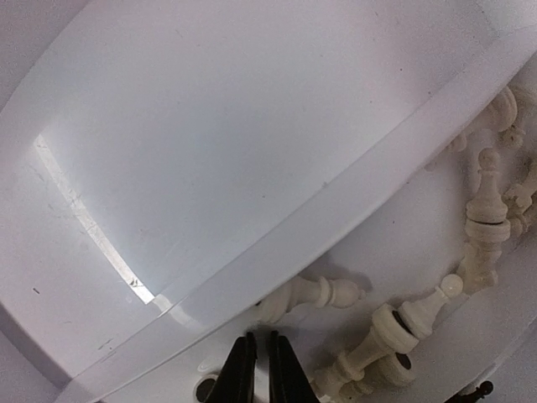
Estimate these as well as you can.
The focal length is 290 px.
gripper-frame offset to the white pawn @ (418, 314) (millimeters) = 54 to the right, 16 up, 3 back
